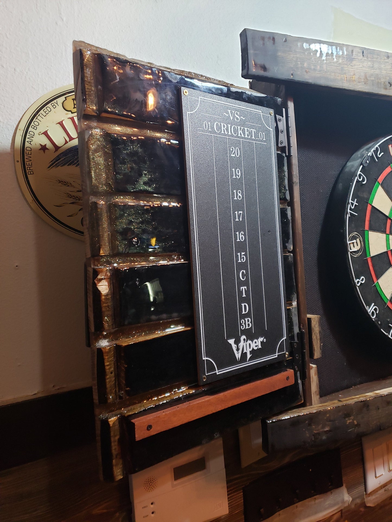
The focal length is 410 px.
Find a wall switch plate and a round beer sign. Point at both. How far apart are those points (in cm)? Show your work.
Wall switch plate: at (250, 443), depth ≈ 87.9 cm
Round beer sign: at (51, 161), depth ≈ 88.5 cm
Difference across the image ≈ 74.0 cm
Depth difference = 88.5 − 87.9 = 0.6 cm
Straight-line distance = √(difference across the image² + depth difference²) = √(74.0² + 0.6²) = 74.0 cm
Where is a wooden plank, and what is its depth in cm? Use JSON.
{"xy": [208, 405], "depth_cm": 69.2}
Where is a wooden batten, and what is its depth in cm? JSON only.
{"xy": [297, 246], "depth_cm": 84.0}
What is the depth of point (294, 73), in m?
0.828
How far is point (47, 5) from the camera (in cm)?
89.4
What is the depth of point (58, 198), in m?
0.893
